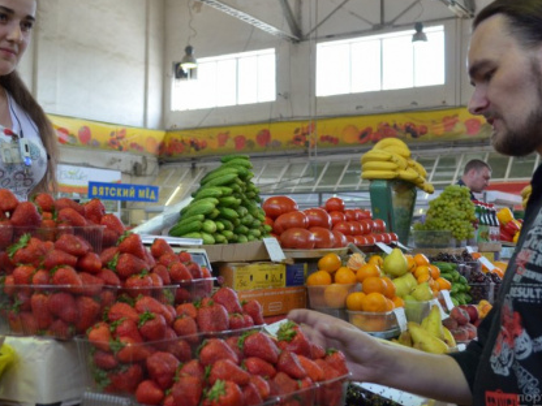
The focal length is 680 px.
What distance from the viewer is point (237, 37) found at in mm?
17332

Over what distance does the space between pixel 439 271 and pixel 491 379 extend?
260cm

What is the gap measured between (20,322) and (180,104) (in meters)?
17.2

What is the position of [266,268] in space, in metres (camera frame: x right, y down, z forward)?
(-0.02, 0.29, 3.00)

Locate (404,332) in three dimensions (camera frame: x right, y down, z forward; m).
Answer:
(0.61, 0.59, 3.08)

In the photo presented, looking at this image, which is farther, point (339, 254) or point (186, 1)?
point (186, 1)

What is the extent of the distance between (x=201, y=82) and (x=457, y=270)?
14.8 metres

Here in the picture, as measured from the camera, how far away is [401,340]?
9.97 feet

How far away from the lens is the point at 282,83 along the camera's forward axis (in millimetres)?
16642

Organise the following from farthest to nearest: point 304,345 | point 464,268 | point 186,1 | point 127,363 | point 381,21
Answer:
point 186,1
point 381,21
point 464,268
point 304,345
point 127,363

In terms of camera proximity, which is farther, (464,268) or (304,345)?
(464,268)

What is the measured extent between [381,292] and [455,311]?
2.67ft

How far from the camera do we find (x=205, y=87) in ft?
59.2

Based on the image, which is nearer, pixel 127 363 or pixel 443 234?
pixel 127 363

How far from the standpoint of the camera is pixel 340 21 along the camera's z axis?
16.1 m

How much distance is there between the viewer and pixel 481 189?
7429 mm

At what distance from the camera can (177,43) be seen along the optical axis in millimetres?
18401

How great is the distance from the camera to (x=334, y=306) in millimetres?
3085

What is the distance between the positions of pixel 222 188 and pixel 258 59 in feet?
47.6

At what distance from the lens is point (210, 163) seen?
1750 centimetres

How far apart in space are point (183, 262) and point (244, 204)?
1.35 m

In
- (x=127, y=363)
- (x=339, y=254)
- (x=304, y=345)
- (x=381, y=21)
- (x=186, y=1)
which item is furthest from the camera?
(x=186, y=1)

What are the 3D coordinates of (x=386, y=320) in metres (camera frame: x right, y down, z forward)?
(0.50, 0.51, 2.96)
